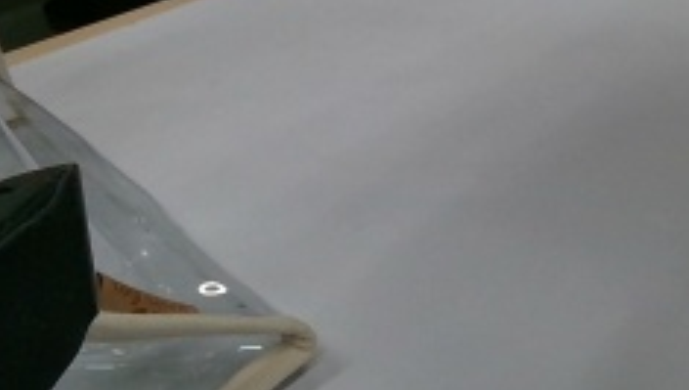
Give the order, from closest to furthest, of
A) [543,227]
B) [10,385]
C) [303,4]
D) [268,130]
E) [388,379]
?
[10,385] → [388,379] → [543,227] → [268,130] → [303,4]

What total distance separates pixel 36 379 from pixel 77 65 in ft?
1.168

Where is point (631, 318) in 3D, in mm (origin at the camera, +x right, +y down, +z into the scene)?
(85, 36, 187)

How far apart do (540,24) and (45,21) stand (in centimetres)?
110.5

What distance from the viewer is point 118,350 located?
193 mm

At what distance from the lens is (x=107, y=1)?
3.949ft

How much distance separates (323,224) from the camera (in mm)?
238

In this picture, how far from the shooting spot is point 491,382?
17.2 cm

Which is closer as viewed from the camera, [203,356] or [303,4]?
[203,356]

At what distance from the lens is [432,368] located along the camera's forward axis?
0.179m

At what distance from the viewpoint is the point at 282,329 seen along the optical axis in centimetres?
17.5

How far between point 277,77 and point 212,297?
6.91 inches

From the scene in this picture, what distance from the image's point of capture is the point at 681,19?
1.241 feet

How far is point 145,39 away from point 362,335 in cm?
30.9

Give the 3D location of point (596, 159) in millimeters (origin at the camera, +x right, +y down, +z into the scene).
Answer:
(103, -14, 258)

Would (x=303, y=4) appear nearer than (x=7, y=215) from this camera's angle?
No

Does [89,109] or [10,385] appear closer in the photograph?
[10,385]

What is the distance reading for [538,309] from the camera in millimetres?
193

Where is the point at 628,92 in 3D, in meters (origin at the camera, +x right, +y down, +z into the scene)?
(0.138, -0.050, 0.304)

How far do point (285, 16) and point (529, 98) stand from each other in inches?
7.83

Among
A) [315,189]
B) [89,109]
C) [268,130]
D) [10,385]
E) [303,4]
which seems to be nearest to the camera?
[10,385]

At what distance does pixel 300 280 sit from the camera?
0.701ft

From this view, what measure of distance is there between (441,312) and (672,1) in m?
0.318
